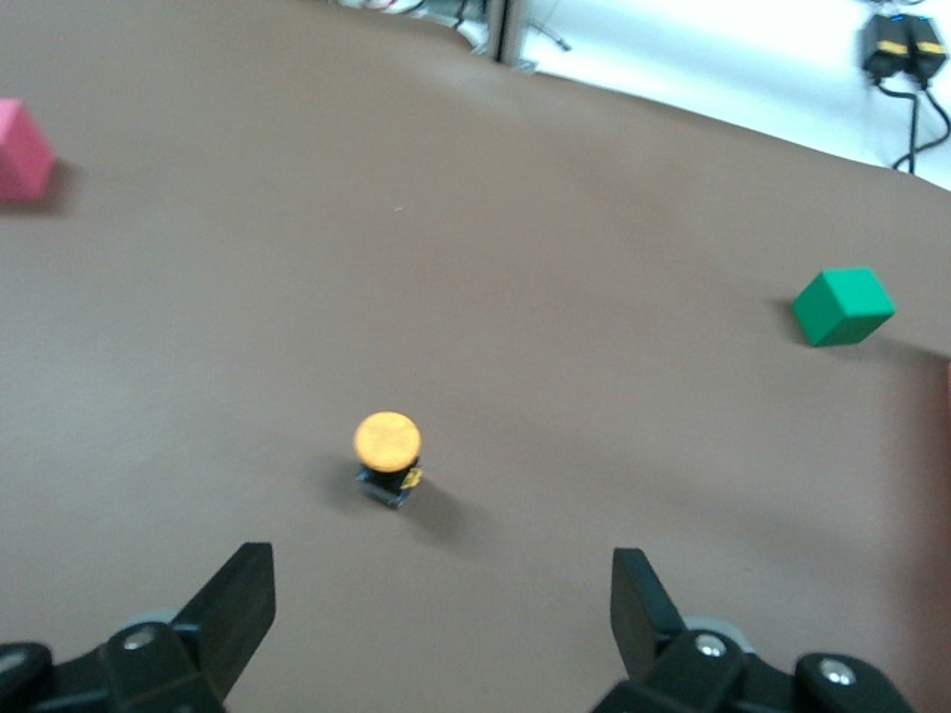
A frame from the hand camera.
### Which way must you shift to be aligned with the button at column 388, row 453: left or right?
left

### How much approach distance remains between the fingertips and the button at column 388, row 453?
7.4 inches

